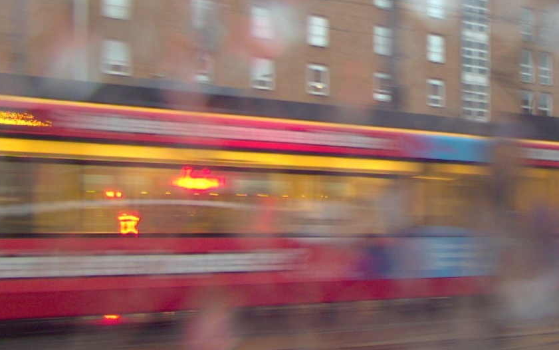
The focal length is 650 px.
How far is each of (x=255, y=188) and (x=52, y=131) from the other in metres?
2.81

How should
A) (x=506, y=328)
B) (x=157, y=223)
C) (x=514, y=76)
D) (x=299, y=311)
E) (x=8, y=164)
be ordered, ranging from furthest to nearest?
(x=514, y=76) → (x=506, y=328) → (x=299, y=311) → (x=157, y=223) → (x=8, y=164)

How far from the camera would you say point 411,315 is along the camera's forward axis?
34.7 ft

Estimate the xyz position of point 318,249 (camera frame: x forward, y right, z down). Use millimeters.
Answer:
(10065, 613, 1112)

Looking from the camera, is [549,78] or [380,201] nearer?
[380,201]

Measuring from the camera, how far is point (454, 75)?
42.2m

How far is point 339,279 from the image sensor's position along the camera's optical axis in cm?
1016

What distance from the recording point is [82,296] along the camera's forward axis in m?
8.87

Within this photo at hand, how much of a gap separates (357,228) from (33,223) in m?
4.61

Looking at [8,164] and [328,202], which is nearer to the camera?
[8,164]

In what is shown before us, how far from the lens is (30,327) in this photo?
28.7 feet

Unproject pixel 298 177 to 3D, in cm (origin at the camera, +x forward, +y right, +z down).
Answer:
(1000, 31, 4)

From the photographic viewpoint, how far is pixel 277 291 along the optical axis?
982 centimetres

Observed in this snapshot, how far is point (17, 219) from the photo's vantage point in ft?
28.6

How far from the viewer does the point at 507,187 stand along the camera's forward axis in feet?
37.9

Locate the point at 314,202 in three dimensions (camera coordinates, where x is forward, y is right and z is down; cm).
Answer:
(1012, 56, 41)

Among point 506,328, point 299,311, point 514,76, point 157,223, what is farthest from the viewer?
point 514,76

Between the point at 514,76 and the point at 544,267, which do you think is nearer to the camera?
the point at 544,267

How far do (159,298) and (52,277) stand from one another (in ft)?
4.50

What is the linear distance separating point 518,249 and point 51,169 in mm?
7767

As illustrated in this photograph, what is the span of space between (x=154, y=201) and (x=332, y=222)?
2684 millimetres

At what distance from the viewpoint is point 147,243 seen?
30.2 feet

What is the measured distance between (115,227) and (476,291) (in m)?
6.03
